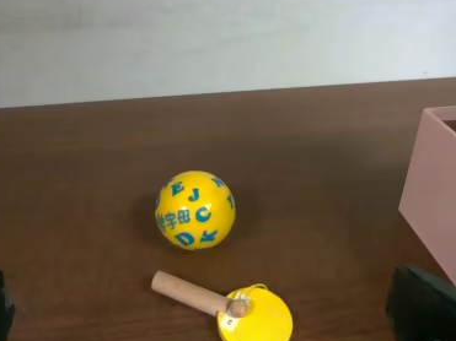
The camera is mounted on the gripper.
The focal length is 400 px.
Need the left-right offset of the disc at (253, 321) wrt the fingertips. (in metres) Round it. Reply in plain English. I need to move sideways to line up with the disc at (253, 321), and the move is 0.03 m to the right.
Compute the distance along the gripper's forward axis from the finger tips to the ball at (196, 210). (in metres) Round it. Reply in plain English. Only counting the approach direction, the ball at (196, 210) is forward of the fingertip plane by 0.18 m.
Would the gripper still be short of the disc at (253, 321) after advancing 0.08 m in the direction it points? yep
